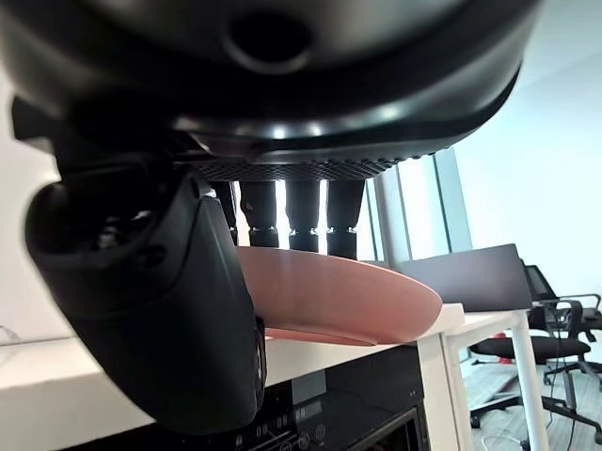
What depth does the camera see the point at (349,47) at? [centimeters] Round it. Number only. 4
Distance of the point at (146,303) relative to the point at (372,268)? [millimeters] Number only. 78
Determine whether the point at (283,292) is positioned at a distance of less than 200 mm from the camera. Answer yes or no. yes
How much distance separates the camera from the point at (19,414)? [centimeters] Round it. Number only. 14
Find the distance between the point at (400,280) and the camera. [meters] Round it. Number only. 0.11
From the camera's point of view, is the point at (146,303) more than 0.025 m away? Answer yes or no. yes
